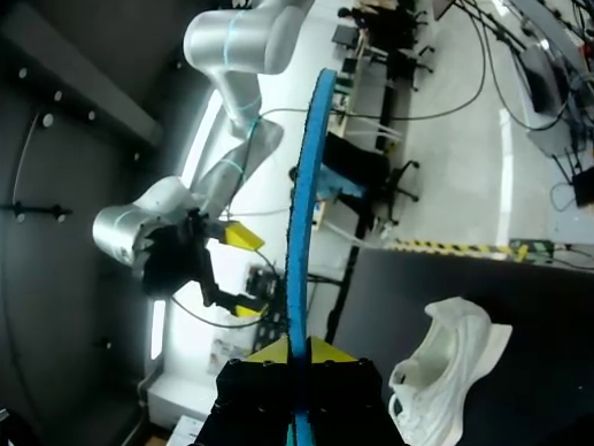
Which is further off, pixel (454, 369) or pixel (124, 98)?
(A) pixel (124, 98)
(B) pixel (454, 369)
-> (A) pixel (124, 98)
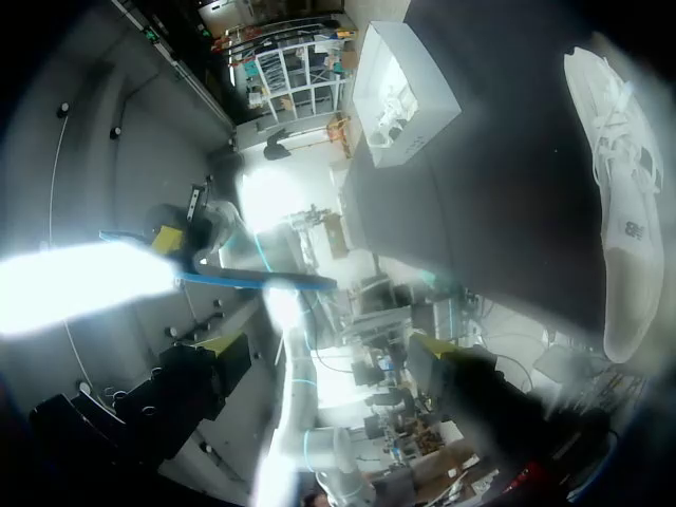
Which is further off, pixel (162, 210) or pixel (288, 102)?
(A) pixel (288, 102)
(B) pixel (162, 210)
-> (A) pixel (288, 102)
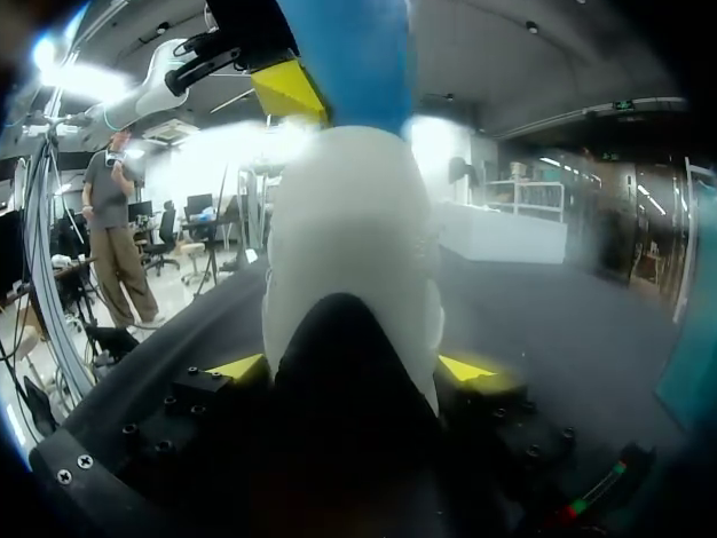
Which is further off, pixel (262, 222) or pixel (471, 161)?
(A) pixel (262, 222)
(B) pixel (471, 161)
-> (B) pixel (471, 161)
